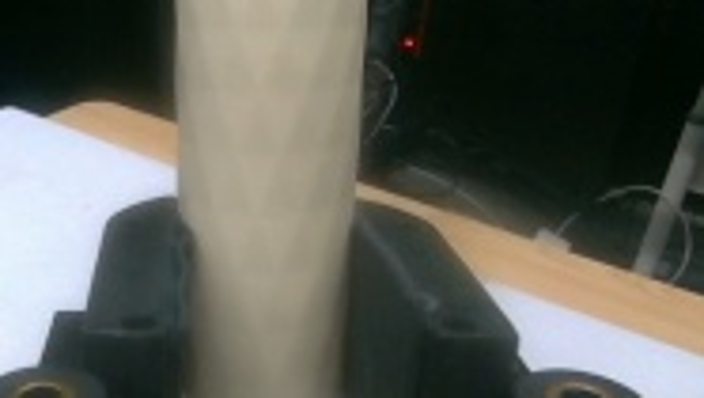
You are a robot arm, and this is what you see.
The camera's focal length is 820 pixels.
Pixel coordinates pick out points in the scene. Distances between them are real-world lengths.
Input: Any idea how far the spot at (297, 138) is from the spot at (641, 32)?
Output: 1.657 m
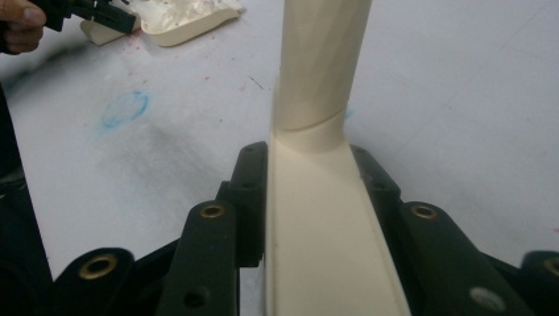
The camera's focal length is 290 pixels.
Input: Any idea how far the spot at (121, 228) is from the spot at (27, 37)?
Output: 0.262 m
